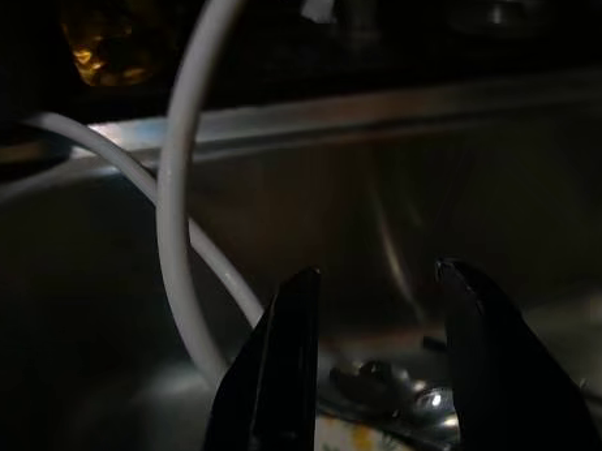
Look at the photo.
- how far apart the spot at (x=292, y=130) and the spot at (x=116, y=58)
Measure in inches. Roughly is fine.
= 5
- Give me the range from the camera to the spot at (x=292, y=130). Measure in inches. Roughly is fine.
= 12
- Compute the depth of the spot at (x=559, y=89) in camera coordinates. Measure in inches. Roughly is fine.
= 12
- Estimate how far from the lens the spot at (x=145, y=56) is. Measure in inches. Roughly is fine.
= 13
- Distance from camera: which is greater, the spot at (x=461, y=82) or the spot at (x=183, y=386)?
= spot at (x=183, y=386)
